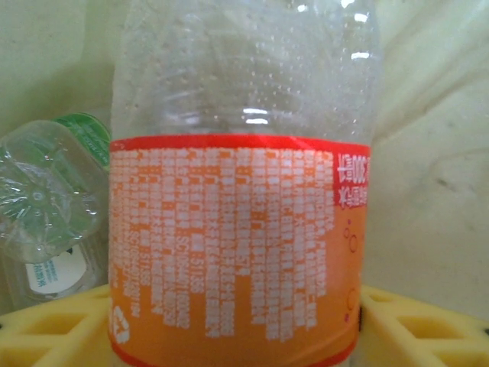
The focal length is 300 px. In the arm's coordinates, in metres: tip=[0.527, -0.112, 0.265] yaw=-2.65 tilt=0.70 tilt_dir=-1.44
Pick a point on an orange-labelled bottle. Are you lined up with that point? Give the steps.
Orange-labelled bottle: pixel (238, 253)
Spot straight below the gripper: (242, 295)
Error right in the picture ≈ -0.013 m
Error up in the picture ≈ 0.015 m
Picture right, in the arm's axes = (cos(yaw), sin(yaw)) = (cos(-2.65), sin(-2.65)) = (-0.882, -0.472)
Picture up, in the arm's axes = (-sin(yaw), cos(yaw)) = (0.472, -0.882)
Move = error right · picture right + error up · picture up = -0.013 · (-0.882, -0.472) + 0.015 · (0.472, -0.882) = (0.019, -0.007) m
Goal = tip + move = (0.527, -0.112) + (0.019, -0.007) = (0.546, -0.119) m
Distance to move = √(0.019² + (-0.007)²) = 0.02025 m
Lined up (within 0.02 m)? 0.02025 ≥ 0.02, so no
